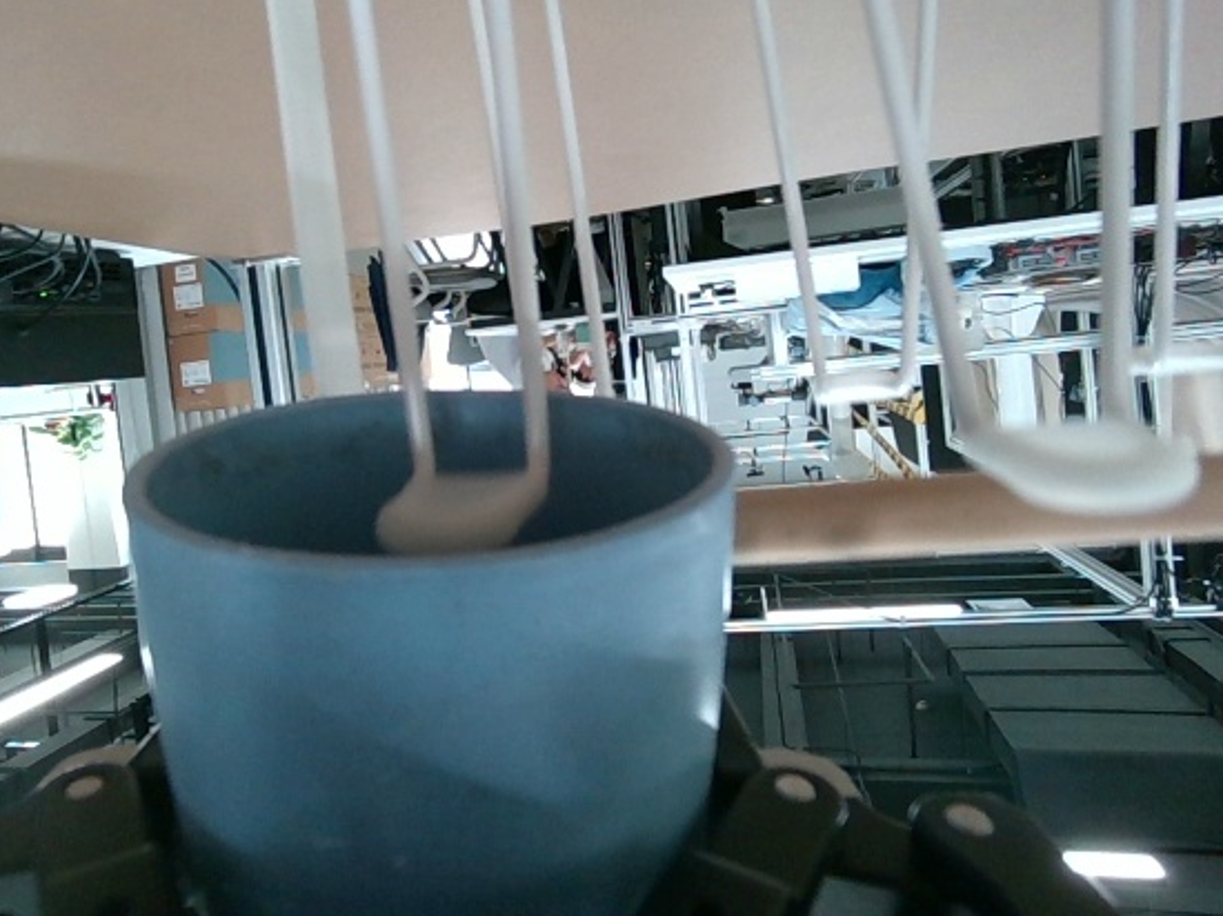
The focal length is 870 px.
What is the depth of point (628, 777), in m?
0.09
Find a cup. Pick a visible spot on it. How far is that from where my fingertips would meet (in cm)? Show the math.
Where the fingertips would meet: at (464, 717), depth ≈ 16.4 cm
Cup: at (474, 732), depth ≈ 8.0 cm
Forward = object depth - fingertip depth = 8.0 - 16.4 = -8.4 cm
Right of the fingertips ≈ 0.6 cm
Down from the fingertips ≈ -3.1 cm
Straight-line distance = √(forward² + right² + down²) = √((-8.4)² + 0.6² + (-3.1)²) = 9.0 cm
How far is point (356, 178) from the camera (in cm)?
59.2
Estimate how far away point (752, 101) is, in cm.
50.7
